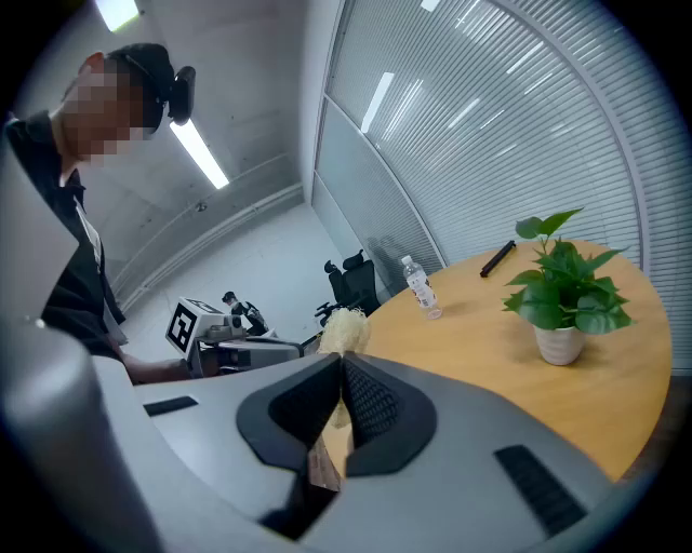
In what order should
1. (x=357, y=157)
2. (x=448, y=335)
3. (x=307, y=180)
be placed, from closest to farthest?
(x=448, y=335) → (x=357, y=157) → (x=307, y=180)

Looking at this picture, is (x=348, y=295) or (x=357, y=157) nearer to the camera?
(x=357, y=157)

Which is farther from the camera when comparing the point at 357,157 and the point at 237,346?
the point at 357,157

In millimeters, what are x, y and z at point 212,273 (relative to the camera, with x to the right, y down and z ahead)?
(-2747, 2, 2820)

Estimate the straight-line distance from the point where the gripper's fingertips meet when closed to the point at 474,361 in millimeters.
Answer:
339

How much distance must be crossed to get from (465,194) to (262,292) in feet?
10.761

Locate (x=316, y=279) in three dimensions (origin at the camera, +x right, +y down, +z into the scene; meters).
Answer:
(-0.570, 0.107, 3.126)

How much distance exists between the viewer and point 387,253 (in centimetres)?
169.9

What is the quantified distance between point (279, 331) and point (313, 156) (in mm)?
2994

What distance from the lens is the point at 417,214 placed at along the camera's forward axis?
3.377ft

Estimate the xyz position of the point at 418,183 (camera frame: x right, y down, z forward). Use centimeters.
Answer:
(46.0, -57.0, 89.6)

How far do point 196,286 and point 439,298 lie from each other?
4130mm

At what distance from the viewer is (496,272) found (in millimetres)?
471

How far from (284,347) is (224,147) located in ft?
9.983

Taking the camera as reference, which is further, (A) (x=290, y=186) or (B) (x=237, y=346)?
(A) (x=290, y=186)

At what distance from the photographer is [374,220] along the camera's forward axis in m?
1.564

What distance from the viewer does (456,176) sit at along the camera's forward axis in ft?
2.177

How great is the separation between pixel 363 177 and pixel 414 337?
137.2 centimetres

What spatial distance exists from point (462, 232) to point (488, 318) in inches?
26.42

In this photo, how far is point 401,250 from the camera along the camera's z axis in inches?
57.20

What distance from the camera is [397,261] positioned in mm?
1623

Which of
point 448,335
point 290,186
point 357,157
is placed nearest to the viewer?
point 448,335

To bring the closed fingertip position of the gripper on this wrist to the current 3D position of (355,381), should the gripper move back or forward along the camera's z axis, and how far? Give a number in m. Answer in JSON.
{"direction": "back", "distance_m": 0.019}

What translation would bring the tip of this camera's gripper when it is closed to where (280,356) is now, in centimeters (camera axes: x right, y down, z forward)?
(-7.0, 4.6, 6.7)

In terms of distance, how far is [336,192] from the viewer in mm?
1931

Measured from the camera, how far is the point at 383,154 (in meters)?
0.992

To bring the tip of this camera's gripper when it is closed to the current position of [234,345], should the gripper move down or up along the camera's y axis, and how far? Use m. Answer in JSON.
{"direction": "down", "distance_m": 0.035}
